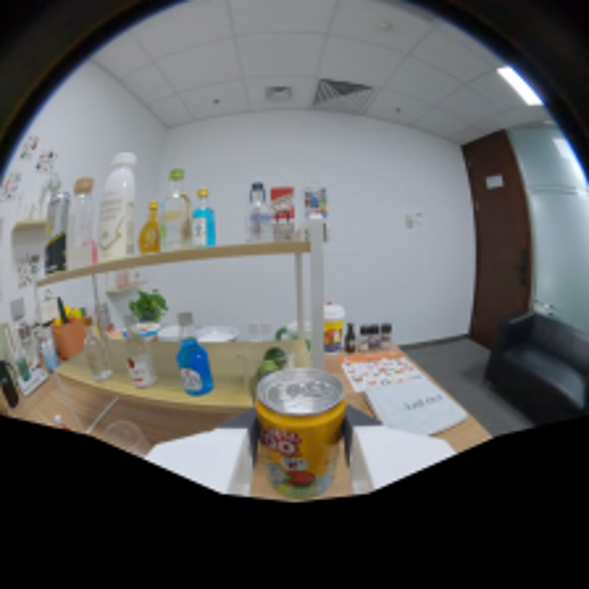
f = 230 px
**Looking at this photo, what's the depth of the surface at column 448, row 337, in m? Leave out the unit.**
2.30

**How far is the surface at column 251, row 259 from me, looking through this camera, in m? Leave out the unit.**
1.99

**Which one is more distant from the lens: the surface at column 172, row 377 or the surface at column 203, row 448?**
surface at column 172, row 377

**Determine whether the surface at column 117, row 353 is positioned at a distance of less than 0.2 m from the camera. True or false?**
False.

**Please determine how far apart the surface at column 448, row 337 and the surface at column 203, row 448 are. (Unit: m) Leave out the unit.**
2.96

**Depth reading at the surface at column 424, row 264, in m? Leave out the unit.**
2.11

